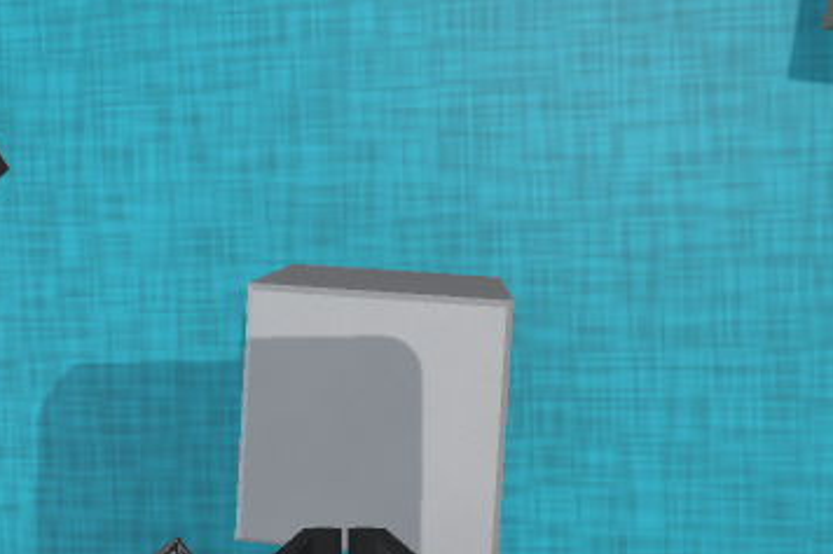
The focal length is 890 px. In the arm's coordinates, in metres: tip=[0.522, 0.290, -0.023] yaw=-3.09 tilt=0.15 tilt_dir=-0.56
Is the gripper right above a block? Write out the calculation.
Block: at (375, 407)
Where the gripper would land: (369, 471)
Offset right in the picture ≈ 0.002 m
Offset up in the picture ≈ 0.011 m
Picture right, in the arm's axes = (cos(yaw), sin(yaw)) = (cos(-3.09), sin(-3.09)) = (-0.999, -0.052)
Picture up, in the arm's axes = (-sin(yaw), cos(yaw)) = (0.052, -0.999)
Move = offset right × picture right + offset up × picture up = 0.002 × (-0.999, -0.052) + 0.011 × (0.052, -0.999) = (-0.001, -0.011) m
Goal = tip + move = (0.522, 0.290) + (-0.001, -0.011) = (0.521, 0.279) m
Distance to move = √((-0.001)² + (-0.011)²) = 0.011 m
Lined up (within 0.02 m)? 0.011 < 0.02, so yes
